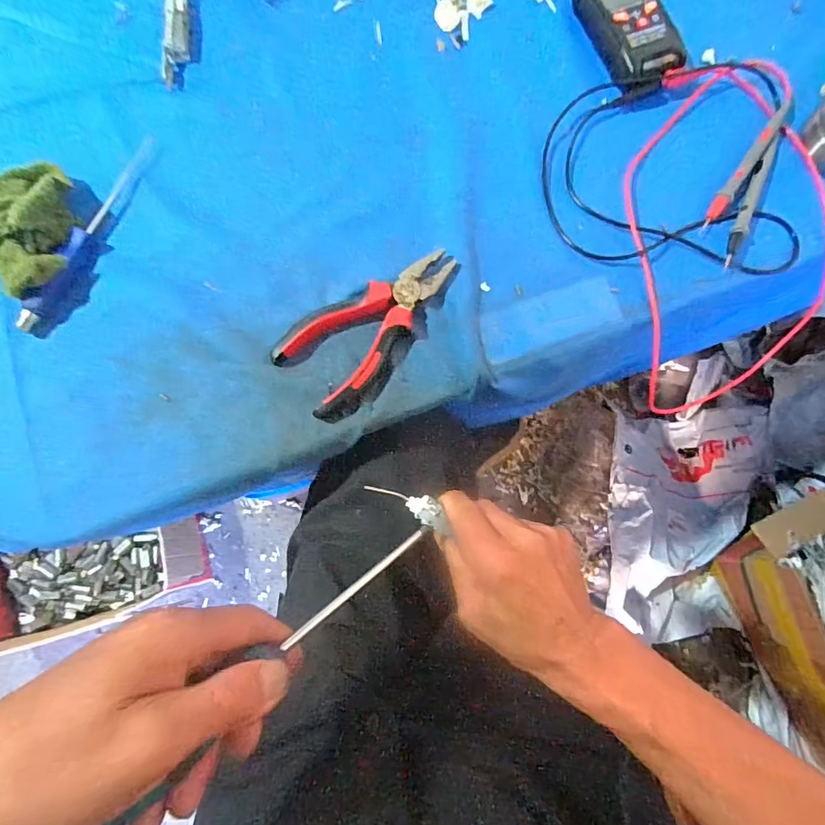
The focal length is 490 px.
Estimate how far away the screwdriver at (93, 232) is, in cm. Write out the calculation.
Opposite edges: (157, 145), (19, 331)
True size across the line of sight ≈ 18.8 cm
Size in pixels = √((157 - 19)² + (331 - 145)²) = 232 px
Depth = focal length · true size / size in pixels = 490 · 18.8 / 232 = 39.7 cm
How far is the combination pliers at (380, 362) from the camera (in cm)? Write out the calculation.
Opposite edges: (291, 366), (439, 250)
True size across the line of sight ≈ 14.7 cm
Size in pixels = √((439 - 291)² + (366 - 250)²) = 188 px
Depth = focal length · true size / size in pixels = 490 · 14.7 / 188 = 38.3 cm
